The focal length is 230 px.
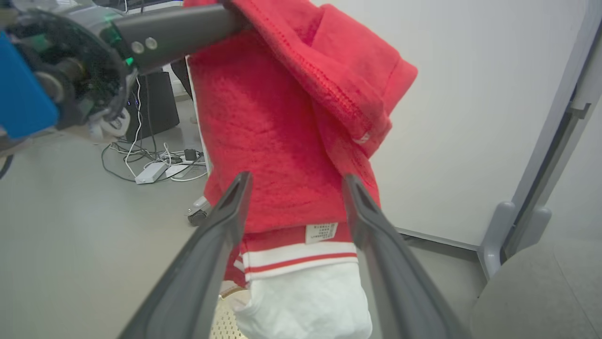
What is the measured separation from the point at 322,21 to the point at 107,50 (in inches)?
3.75

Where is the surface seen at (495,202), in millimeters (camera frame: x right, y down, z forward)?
(523, 93, 595)

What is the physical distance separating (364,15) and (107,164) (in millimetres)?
1614

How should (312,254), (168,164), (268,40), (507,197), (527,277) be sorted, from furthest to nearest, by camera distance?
(168,164), (507,197), (527,277), (312,254), (268,40)

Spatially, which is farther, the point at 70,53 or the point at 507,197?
the point at 507,197

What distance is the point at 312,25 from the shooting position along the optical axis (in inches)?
4.69

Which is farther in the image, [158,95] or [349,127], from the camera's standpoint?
[158,95]

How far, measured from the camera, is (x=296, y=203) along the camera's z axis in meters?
0.145

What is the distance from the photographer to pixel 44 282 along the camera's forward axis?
656 millimetres

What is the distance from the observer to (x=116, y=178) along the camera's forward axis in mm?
1239

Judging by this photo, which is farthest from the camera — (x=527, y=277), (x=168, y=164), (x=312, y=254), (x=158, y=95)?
(x=158, y=95)

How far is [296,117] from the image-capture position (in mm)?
140

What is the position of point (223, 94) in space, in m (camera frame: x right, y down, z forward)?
(-0.042, -0.041, 0.129)

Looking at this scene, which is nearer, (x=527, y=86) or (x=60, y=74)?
(x=60, y=74)

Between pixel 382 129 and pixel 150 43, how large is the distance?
120 millimetres

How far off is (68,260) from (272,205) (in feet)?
3.299

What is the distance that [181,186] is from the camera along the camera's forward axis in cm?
115.4

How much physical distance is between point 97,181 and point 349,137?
60.88 inches

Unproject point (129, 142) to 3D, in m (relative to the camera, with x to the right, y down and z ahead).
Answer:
(-1.243, -0.183, 1.666)

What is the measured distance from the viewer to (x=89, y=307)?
59.4cm

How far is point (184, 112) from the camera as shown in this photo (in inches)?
94.09

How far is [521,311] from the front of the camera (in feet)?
0.977

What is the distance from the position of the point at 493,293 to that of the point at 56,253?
124.5 cm
